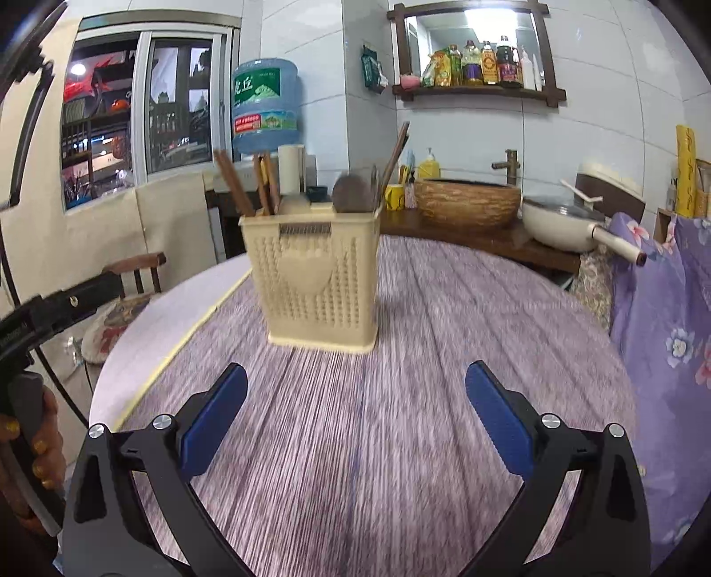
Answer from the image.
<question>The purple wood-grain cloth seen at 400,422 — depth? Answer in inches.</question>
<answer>about 8.5in</answer>
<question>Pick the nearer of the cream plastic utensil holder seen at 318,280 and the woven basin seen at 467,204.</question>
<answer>the cream plastic utensil holder</answer>
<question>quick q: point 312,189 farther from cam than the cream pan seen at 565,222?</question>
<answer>yes</answer>
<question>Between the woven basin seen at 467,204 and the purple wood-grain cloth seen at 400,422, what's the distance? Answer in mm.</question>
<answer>about 686mm</answer>
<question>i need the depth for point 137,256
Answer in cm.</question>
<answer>about 67.7cm</answer>
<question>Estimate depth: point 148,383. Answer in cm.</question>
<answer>about 24.3cm</answer>
